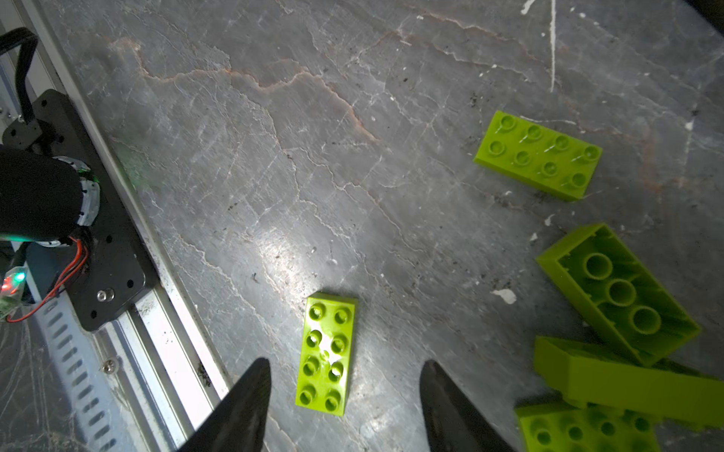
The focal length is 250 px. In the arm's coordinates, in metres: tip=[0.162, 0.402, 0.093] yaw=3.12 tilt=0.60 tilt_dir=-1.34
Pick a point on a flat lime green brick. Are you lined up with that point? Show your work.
Flat lime green brick: at (325, 352)
Going straight down, the gripper lands at: (364, 318)
Error right in the picture ~ -0.023 m
Error up in the picture ~ -0.016 m
Picture right, in the arm's axes = (cos(yaw), sin(yaw)) = (cos(3.12), sin(3.12)) = (-1.000, 0.022)
Picture up, in the arm's axes = (-sin(yaw), cos(yaw)) = (-0.022, -1.000)
Move = error right * picture right + error up * picture up = -0.023 * (-1.000, 0.022) + (-0.016) * (-0.022, -1.000) = (0.023, 0.015) m
Goal = tip + move = (0.162, 0.402) + (0.023, 0.015) = (0.185, 0.417) m
Distance to move = sqrt(0.023**2 + 0.015**2) = 0.027 m
Lined up (within 0.02 m)? 0.027 >= 0.02, so no
